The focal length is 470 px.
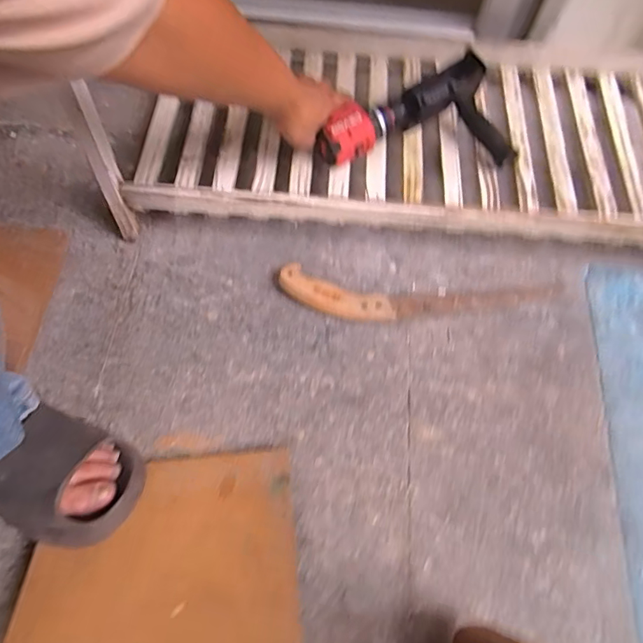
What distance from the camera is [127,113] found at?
820 mm

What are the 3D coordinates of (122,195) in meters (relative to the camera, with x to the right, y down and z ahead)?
(-0.268, -0.169, 0.636)

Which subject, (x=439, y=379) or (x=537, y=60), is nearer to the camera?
(x=439, y=379)

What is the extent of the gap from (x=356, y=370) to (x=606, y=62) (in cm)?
68.0

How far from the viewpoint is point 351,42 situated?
2.634ft

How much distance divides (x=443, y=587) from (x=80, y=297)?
0.594 metres

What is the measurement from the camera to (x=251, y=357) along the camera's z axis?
0.631 metres

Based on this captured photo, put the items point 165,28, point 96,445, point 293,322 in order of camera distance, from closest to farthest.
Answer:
point 165,28, point 96,445, point 293,322

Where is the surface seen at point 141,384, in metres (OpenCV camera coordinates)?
(-0.235, 0.082, 0.614)

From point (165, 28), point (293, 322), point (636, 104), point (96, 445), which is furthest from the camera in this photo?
point (636, 104)

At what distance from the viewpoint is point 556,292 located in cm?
68.1

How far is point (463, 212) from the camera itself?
0.629 meters

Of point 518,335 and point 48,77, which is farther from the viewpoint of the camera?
point 518,335

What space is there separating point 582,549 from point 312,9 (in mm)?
922

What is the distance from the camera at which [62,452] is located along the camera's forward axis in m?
0.499

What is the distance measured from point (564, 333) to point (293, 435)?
0.398 m

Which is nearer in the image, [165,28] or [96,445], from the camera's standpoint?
[165,28]

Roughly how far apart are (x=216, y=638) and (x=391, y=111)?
26.31 inches

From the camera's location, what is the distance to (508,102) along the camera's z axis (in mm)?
753

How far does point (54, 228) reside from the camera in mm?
701

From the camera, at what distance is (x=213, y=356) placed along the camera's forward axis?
633mm

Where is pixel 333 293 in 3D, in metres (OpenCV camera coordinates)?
(0.016, -0.038, 0.644)

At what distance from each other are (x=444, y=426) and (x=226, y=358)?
0.297 m
